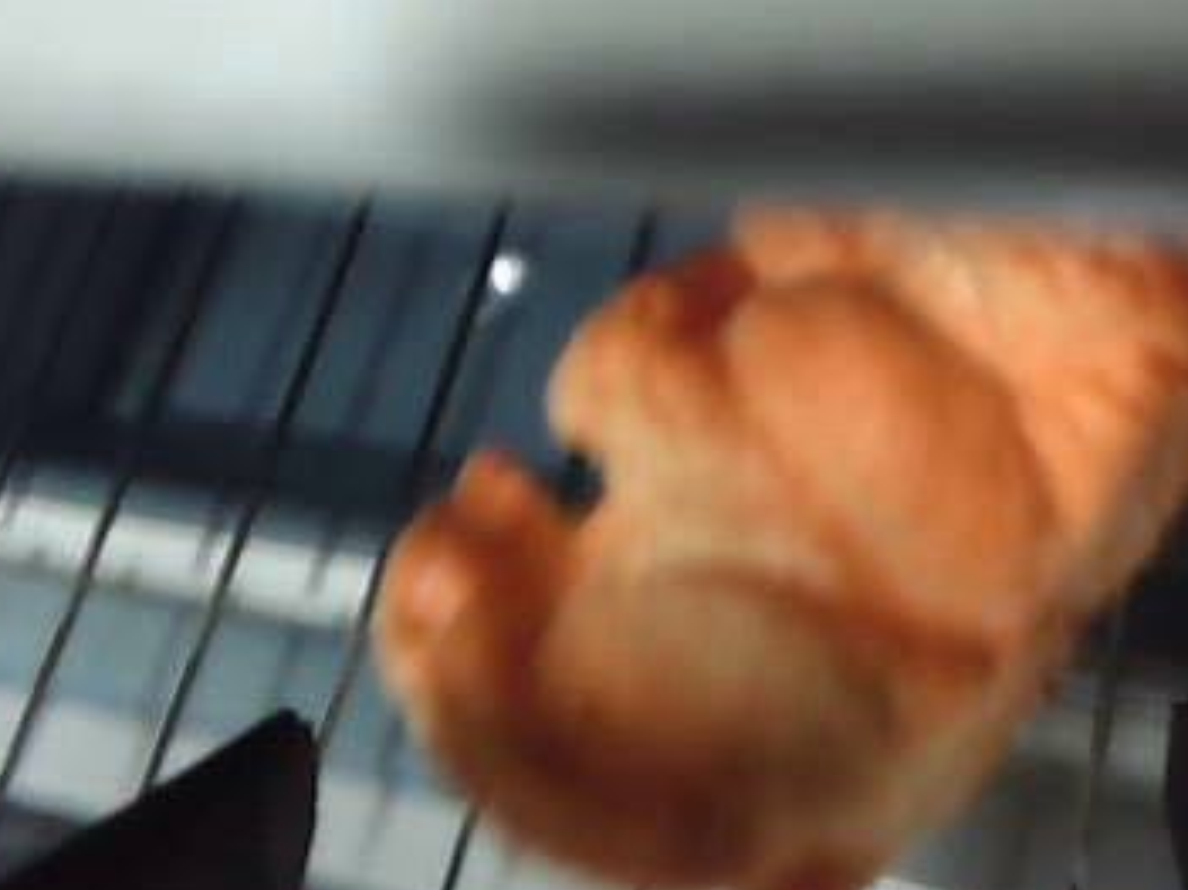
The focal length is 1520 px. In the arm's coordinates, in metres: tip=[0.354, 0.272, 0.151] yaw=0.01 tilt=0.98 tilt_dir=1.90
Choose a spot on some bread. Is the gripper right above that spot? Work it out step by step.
Bread: pixel (814, 549)
Going straight down, the gripper lands at: (750, 757)
Offset right in the image ≈ 0.008 m
Offset up in the image ≈ 0.015 m
Image right, in the arm's axes = (cos(yaw), sin(yaw)) = (cos(0.01), sin(0.01)) = (1.000, 0.010)
Image up, in the arm's axes = (-sin(yaw), cos(yaw)) = (-0.010, 1.000)
Move = offset right × image right + offset up × image up = 0.008 × (1.000, 0.010) + 0.015 × (-0.010, 1.000) = (0.008, 0.015) m
Goal = tip + move = (0.354, 0.272) + (0.008, 0.015) = (0.362, 0.287) m
Distance to move = √(0.008² + 0.015²) = 0.017 m
Lined up (within 0.02 m)? 0.017 < 0.02, so yes
